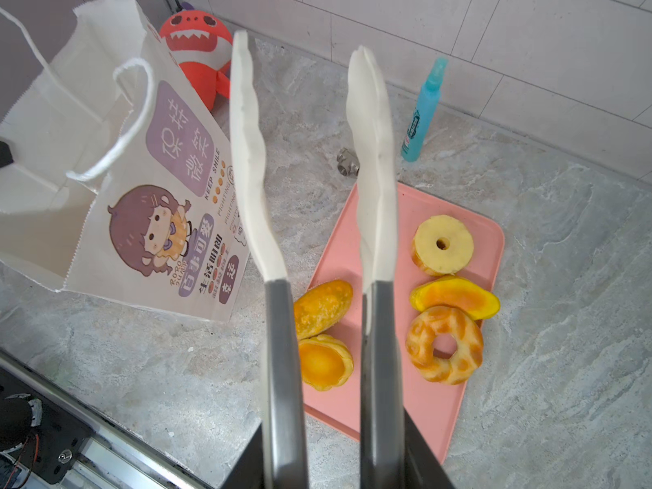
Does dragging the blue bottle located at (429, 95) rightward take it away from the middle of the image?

Yes.

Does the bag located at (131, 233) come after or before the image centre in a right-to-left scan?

After.

